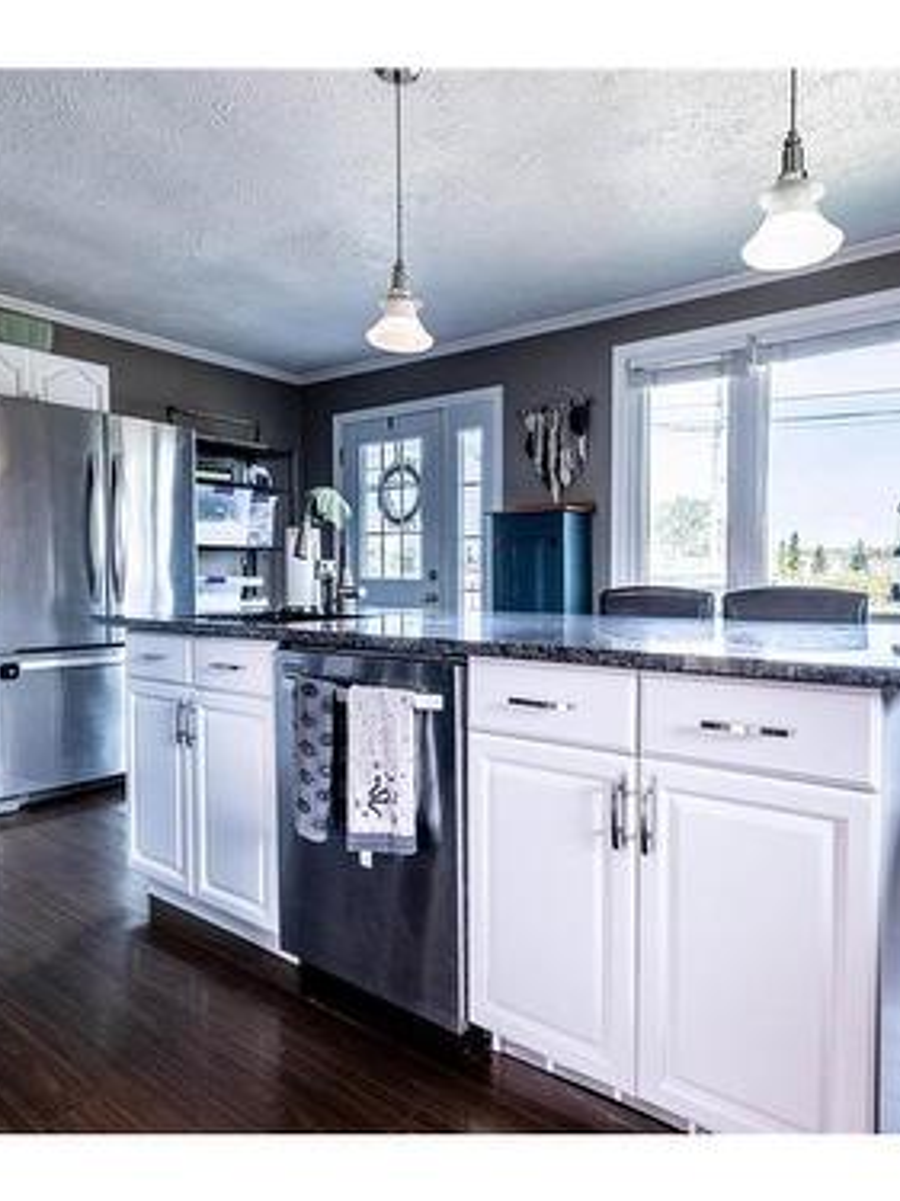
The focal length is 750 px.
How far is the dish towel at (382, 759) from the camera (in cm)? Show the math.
Opposite edges: (382, 687), (381, 853)
Physical size ≈ 37.9 cm
Size in the image = √((382 − 381)² + (853 − 687)²) = 166 px
Distance = focal length × physical size ÷ size in the image = 750 × 37.9 ÷ 166 = 171.2 cm
